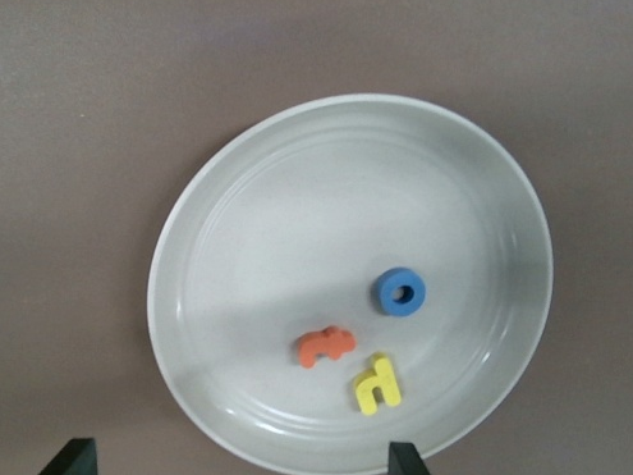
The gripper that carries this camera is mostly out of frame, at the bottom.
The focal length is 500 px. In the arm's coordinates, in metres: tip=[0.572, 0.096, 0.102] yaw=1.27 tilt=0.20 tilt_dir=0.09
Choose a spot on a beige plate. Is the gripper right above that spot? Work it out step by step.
Beige plate: pixel (251, 219)
Where the gripper would land: (241, 330)
Offset right in the picture ≈ 0.007 m
Offset up in the picture ≈ 0.060 m
Picture right, in the arm's axes = (cos(yaw), sin(yaw)) = (cos(1.27), sin(1.27)) = (0.296, 0.955)
Picture up, in the arm's axes = (-sin(yaw), cos(yaw)) = (-0.955, 0.296)
Move = offset right × picture right + offset up × picture up = 0.007 × (0.296, 0.955) + 0.060 × (-0.955, 0.296) = (-0.055, 0.024) m
Goal = tip + move = (0.572, 0.096) + (-0.055, 0.024) = (0.517, 0.120) m
Distance to move = √((-0.055)² + 0.024²) = 0.060 m
Lined up (within 0.02 m)? 0.060 ≥ 0.02, so no
